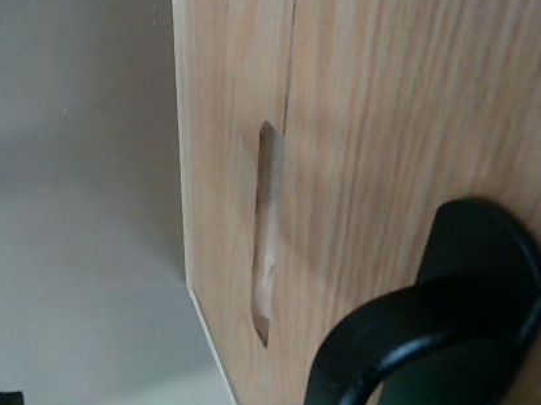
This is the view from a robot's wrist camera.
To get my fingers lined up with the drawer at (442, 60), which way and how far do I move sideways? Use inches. right 2.4
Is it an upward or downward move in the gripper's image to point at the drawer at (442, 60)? up
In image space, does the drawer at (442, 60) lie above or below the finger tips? above
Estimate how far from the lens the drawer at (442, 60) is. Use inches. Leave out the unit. 4.2
